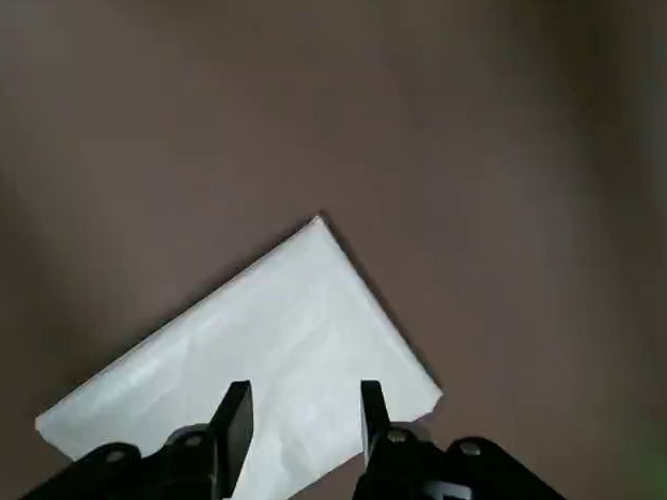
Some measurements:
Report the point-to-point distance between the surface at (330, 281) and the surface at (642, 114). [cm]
37.3 cm

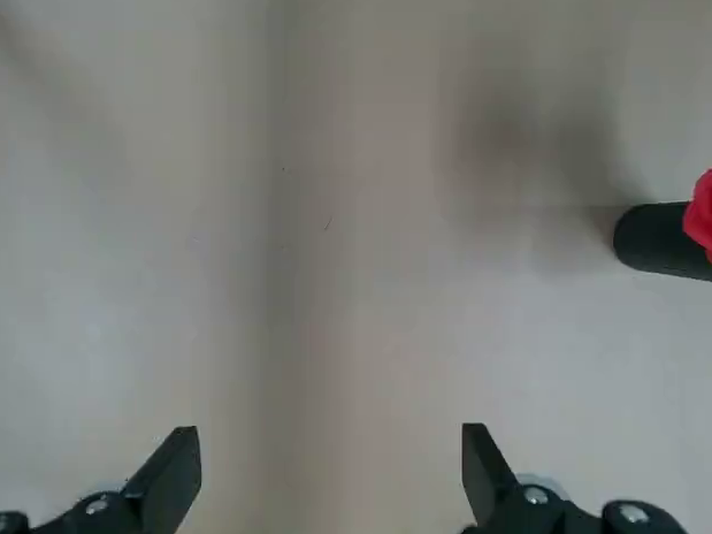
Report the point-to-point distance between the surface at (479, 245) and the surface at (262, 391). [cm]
38.0 cm

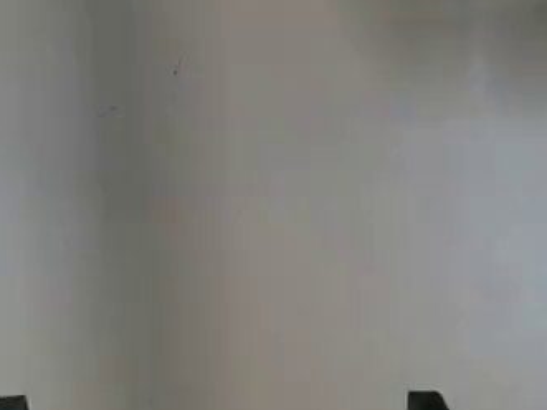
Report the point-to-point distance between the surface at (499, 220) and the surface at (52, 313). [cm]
45.8 cm

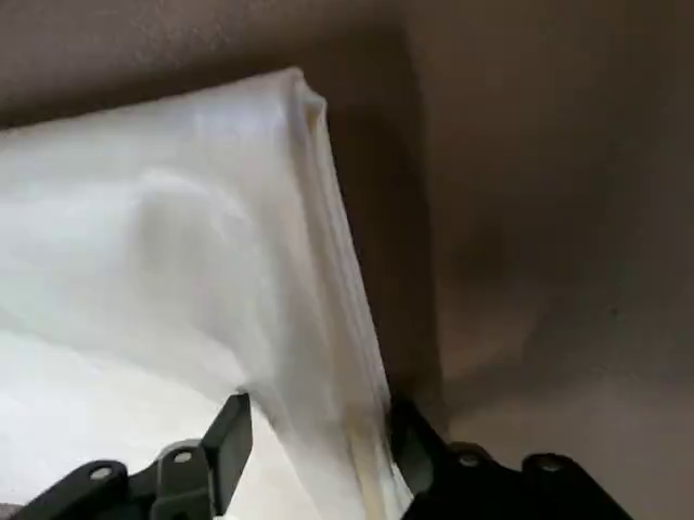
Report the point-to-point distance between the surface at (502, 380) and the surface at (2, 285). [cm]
16.0 cm

